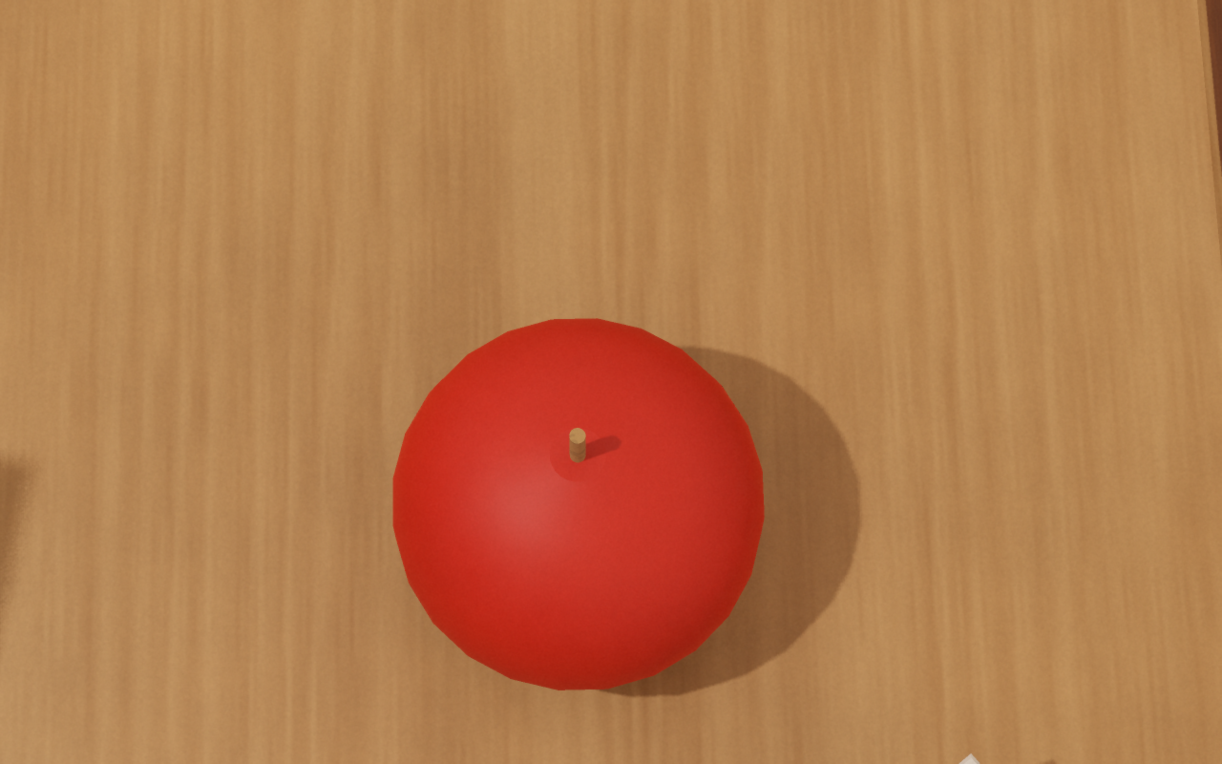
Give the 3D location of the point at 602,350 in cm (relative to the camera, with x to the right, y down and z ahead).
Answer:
(-0.1, -0.5, 50.7)

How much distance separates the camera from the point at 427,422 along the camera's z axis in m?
0.510

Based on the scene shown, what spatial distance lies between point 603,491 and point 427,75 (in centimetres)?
11.4

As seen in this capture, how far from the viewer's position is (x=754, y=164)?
0.572 meters

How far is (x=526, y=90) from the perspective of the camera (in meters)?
0.576

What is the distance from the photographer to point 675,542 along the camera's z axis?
0.498 meters

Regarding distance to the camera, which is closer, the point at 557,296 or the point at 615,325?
the point at 615,325

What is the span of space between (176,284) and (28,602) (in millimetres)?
62

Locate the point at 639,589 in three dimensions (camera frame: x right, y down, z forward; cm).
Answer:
(0.4, 3.2, 49.7)

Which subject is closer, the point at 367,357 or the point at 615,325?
the point at 615,325

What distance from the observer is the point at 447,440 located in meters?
0.504

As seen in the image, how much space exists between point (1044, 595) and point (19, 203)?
7.61 inches

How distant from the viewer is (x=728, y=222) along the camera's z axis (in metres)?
0.568

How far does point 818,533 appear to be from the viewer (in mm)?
551

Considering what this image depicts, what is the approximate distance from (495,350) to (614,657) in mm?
53

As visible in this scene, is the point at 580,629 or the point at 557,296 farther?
the point at 557,296

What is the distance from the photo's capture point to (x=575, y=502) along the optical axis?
0.494 metres

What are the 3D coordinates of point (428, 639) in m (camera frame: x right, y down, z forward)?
(-0.031, 0.044, 0.544)

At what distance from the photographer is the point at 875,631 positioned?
0.545m

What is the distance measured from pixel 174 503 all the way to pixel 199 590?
16 millimetres

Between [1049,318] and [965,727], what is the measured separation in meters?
0.075
